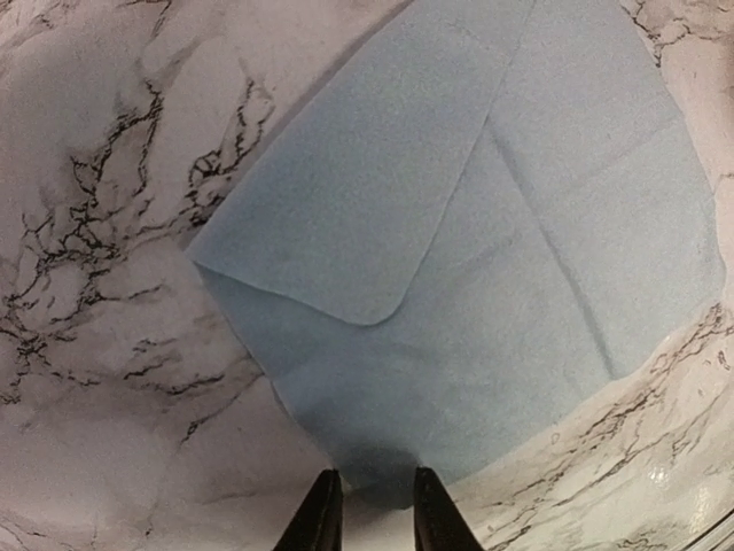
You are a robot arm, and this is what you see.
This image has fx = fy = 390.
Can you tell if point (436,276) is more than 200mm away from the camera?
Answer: No
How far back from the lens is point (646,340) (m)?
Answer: 0.093m
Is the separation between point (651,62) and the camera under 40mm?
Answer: No
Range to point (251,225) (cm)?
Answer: 8.2cm
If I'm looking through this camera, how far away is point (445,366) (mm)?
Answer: 90mm
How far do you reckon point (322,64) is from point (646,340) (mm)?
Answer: 113mm
